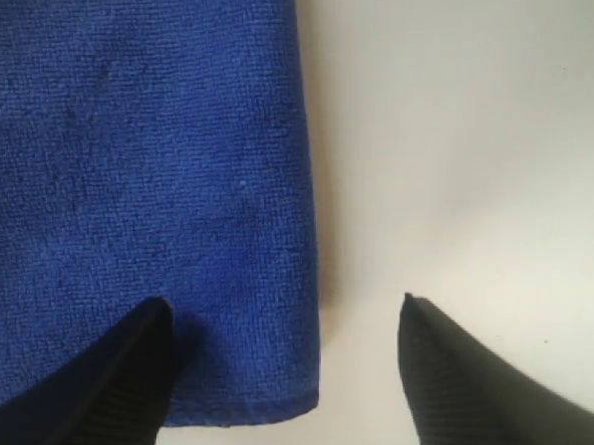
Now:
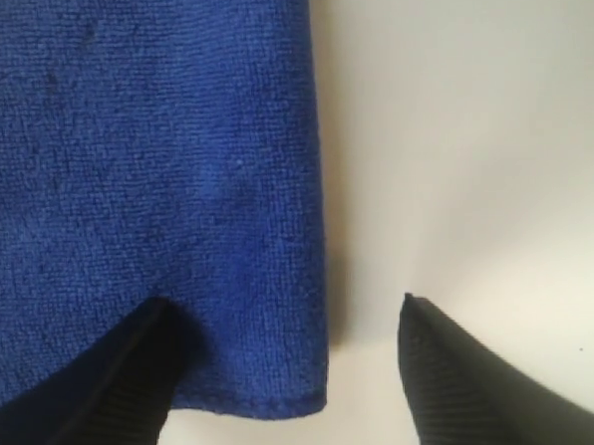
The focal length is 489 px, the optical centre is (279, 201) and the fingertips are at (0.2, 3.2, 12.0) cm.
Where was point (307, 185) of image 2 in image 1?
[305, 201]
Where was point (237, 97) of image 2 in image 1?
[241, 125]
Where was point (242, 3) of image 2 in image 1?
[244, 45]
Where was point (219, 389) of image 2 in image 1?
[225, 403]
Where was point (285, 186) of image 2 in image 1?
[286, 202]
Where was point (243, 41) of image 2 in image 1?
[245, 77]
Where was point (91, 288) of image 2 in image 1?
[105, 299]
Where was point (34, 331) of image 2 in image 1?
[53, 340]
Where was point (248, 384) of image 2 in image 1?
[259, 392]
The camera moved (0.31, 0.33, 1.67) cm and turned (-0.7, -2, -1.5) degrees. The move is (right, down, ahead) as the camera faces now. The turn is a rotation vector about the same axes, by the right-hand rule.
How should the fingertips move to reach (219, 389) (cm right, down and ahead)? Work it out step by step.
Match in image 1: (225, 403)
Lens distortion: small
Corrected for the turn = (225, 403) rotated by (0.7, 2, 1.5) degrees = (237, 394)
Disparity in x = 237 - 219 = 18 px
Pixels from centre = 237 - 279 = -42 px
Depth = (focal length · move right - pixels from centre · move ahead) / disparity = (489 · 0.31 - (-42) · 1.67) / 18 = (151.59 - (-70.14)) / 18 = 221.73 / 18 = 12.3 cm
Right of the camera = (x - centre x) · depth / focal length = (219 - 279) · 12.3 / 489 = -1.5 cm
Down from the camera = (y - centre y) · depth / focal length = (389 - 201) · 12.3 / 489 = 4.7 cm
Offset = (right, down, depth) - fingertips = (-1.5, 4.7, 12.3) - (0.2, 3.2, 12.0) = (-1.7, 1.5, 0.3) cm
If I closed now, would that point be between the fingertips? maybe
